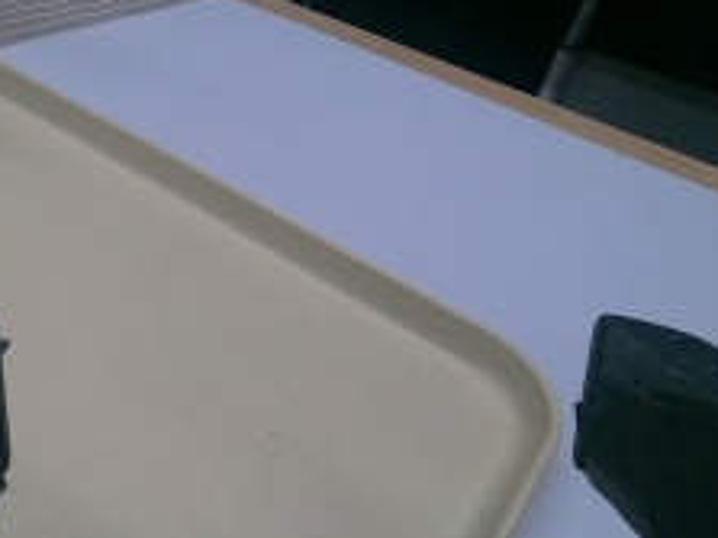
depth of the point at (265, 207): Maybe 255 mm.
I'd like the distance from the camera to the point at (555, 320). 274 mm, roughly.
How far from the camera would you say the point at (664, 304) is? The depth is 306 mm.
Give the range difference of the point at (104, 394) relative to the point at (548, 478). I'd say -29 mm.
